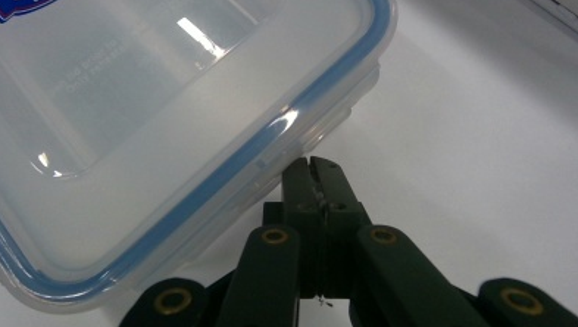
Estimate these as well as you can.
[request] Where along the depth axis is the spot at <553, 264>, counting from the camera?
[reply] 13.8 cm
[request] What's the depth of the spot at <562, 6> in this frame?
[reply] 16.4 cm
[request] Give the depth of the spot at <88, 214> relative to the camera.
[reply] 14.1 cm
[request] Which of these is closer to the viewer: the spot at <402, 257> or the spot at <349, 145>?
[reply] the spot at <402, 257>
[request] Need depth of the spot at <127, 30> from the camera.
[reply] 17.3 cm
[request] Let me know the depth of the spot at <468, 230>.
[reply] 14.3 cm
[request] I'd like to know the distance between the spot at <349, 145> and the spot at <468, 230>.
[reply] 6.5 cm
